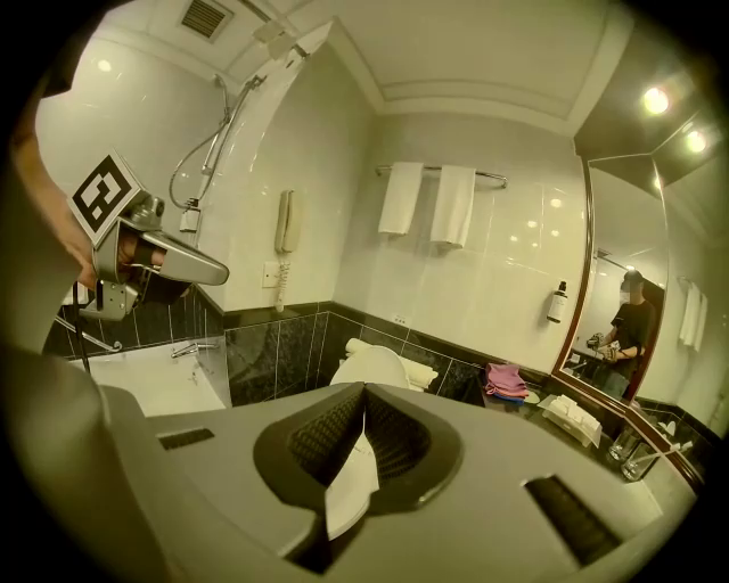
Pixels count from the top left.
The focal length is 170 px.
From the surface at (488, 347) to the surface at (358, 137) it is 120.7 centimetres.
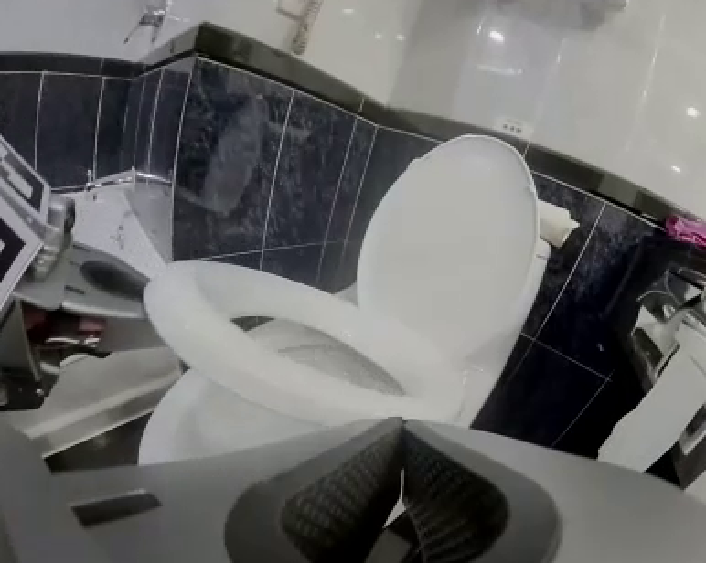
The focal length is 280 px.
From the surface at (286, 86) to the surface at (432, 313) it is 59.0 centimetres.
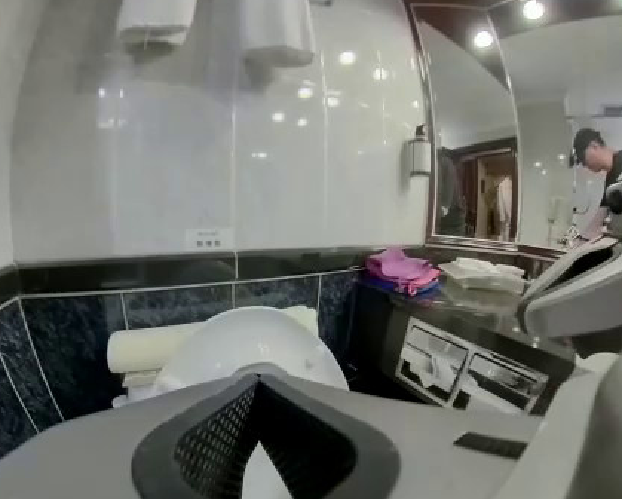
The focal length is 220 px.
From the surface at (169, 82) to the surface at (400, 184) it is 68.6 centimetres.
